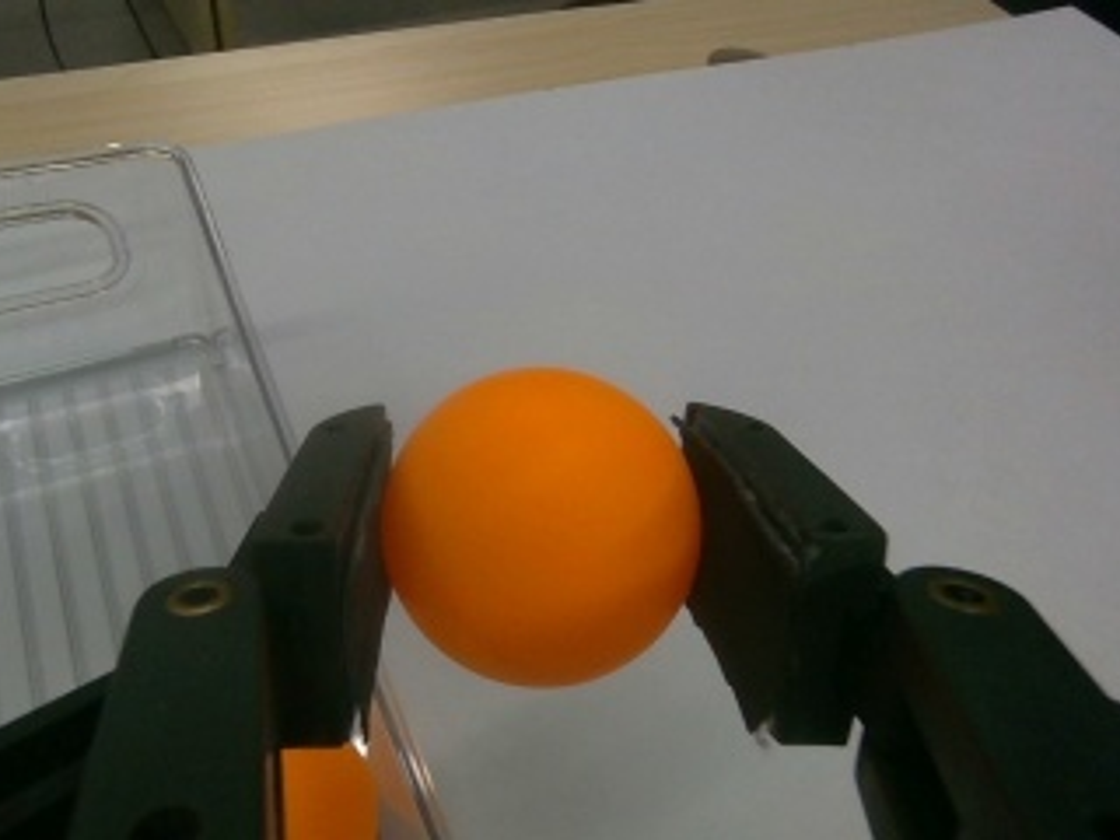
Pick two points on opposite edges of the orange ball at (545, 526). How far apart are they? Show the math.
Real size: about 3.5 cm
Endpoints: (383, 526), (698, 526)
Size in the image = 698 - 383 = 315 px
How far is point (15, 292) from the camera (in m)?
0.22
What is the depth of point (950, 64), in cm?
43.3
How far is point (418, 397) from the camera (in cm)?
25.3
